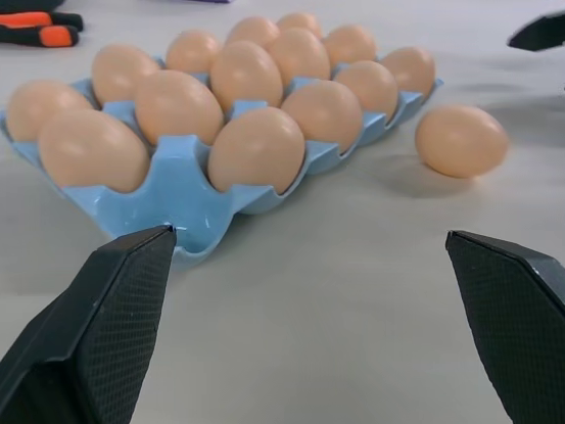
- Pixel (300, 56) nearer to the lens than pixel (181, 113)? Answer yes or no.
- No
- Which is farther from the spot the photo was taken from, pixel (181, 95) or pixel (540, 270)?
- Pixel (181, 95), I'd say.
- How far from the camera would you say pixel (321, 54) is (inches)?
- Roughly 9.8 inches.
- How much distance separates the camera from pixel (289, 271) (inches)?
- It's about 7.0 inches away.
